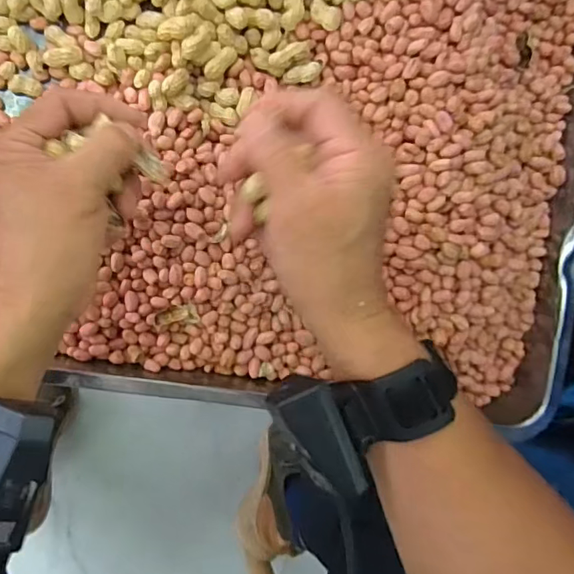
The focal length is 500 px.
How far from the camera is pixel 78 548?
80.8 centimetres

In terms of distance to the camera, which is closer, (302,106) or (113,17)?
(302,106)

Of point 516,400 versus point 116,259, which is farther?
point 516,400

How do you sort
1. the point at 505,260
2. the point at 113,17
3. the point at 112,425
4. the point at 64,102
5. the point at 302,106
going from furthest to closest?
1. the point at 112,425
2. the point at 505,260
3. the point at 113,17
4. the point at 302,106
5. the point at 64,102

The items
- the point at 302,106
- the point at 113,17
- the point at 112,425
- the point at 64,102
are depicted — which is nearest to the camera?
the point at 64,102

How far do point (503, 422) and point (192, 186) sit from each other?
32.5cm

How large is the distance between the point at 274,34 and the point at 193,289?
207 millimetres

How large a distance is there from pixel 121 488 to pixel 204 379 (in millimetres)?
567

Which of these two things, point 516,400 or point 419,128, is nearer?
point 419,128

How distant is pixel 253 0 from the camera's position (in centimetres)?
38.4

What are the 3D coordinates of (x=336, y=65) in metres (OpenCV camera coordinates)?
(0.033, -0.173, 0.408)

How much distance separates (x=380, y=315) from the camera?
285mm

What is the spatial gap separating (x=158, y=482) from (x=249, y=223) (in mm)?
716

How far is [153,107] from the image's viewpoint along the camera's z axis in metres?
0.376

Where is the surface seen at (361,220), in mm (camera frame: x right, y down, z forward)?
(33, -34, 265)

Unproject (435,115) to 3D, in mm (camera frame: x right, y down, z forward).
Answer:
(103, -127, 401)

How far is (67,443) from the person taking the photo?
0.779 meters

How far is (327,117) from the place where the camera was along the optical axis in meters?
0.282

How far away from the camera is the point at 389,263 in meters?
0.412

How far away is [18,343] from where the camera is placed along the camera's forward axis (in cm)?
24.0

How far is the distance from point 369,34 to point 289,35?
59 mm

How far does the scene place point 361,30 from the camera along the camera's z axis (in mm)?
400

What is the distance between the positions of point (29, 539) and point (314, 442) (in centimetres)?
72.7
